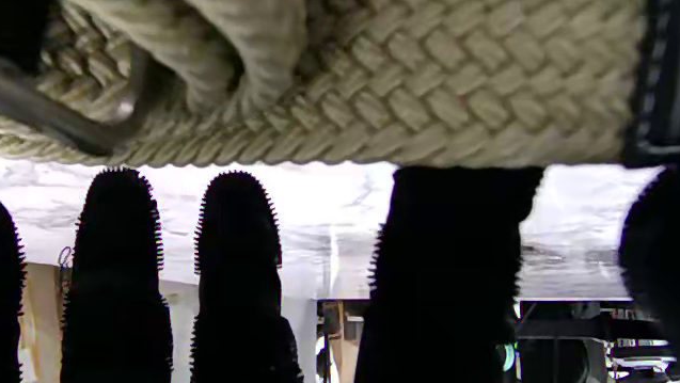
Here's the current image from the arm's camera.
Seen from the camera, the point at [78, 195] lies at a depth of 27.0 centimeters.
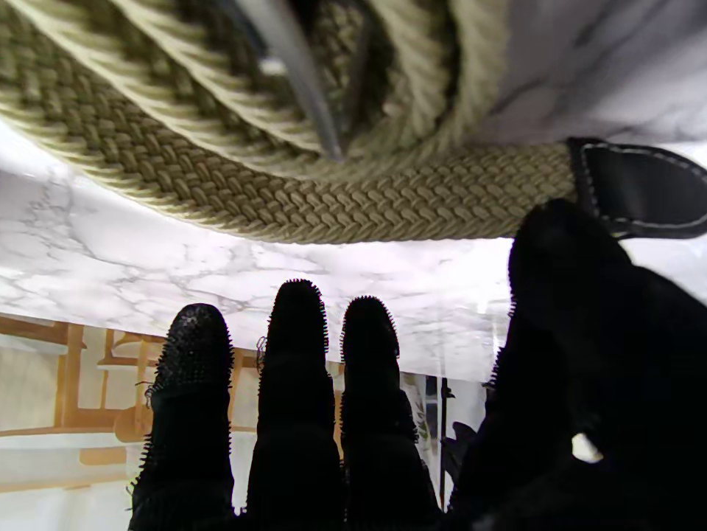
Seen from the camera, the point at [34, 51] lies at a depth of 8.2 centimeters.
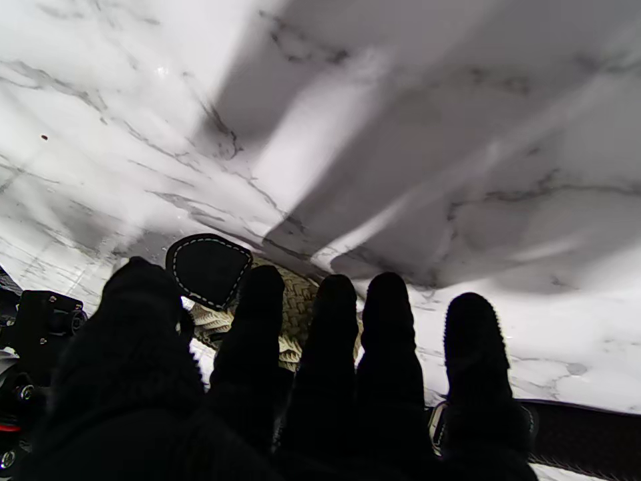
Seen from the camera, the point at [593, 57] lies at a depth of 6.8 centimeters.
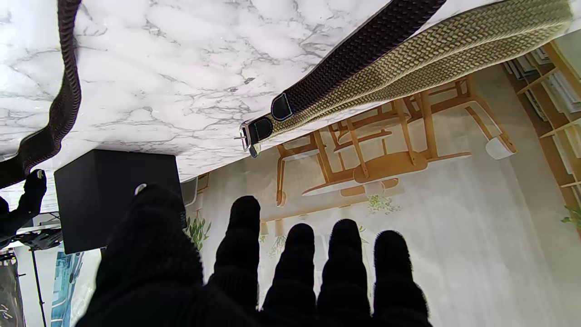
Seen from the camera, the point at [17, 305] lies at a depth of 215.0 centimeters.
